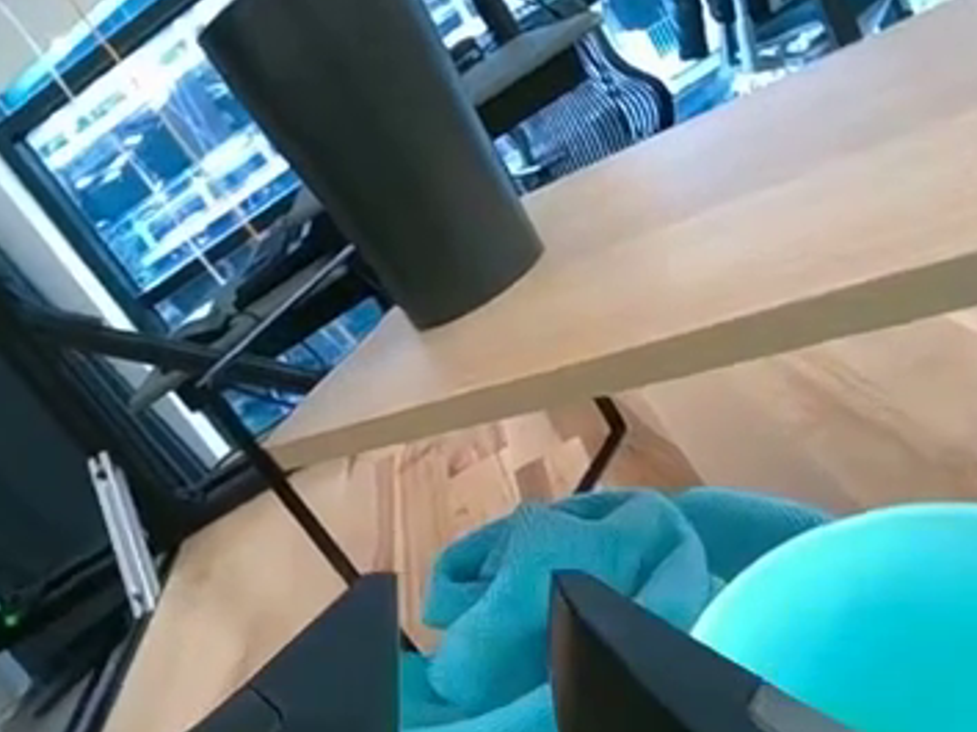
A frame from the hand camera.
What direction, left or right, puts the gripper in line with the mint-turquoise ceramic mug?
Right.

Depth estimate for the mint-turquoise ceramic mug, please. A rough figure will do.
21 cm.

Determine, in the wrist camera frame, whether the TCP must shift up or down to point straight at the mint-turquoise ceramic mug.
Down.

